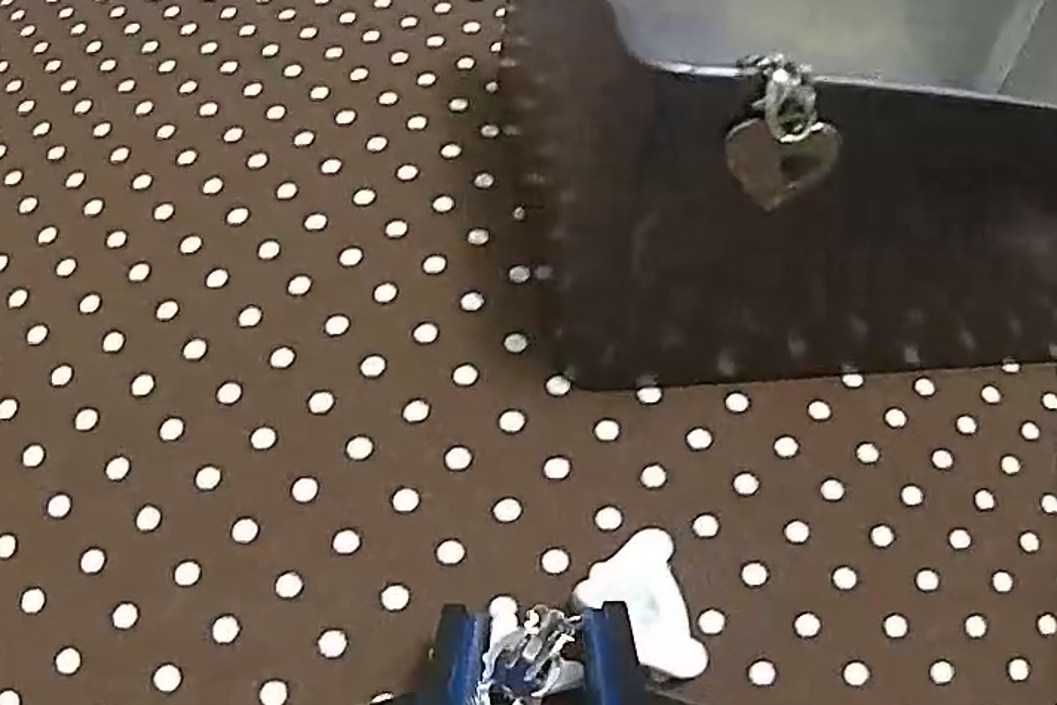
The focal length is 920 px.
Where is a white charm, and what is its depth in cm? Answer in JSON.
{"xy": [655, 589], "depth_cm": 13.9}
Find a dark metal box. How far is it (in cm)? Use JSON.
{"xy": [1035, 155], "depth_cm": 12.8}
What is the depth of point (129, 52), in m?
0.207
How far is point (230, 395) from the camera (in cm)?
15.4
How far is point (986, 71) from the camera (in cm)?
22.5
